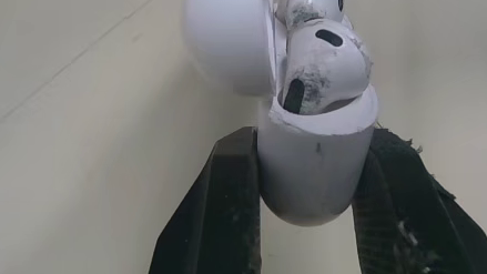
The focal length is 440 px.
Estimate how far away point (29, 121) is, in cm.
23.3
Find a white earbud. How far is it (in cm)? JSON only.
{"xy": [328, 68], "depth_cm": 6.5}
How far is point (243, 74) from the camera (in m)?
0.070
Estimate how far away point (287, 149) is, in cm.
7.0
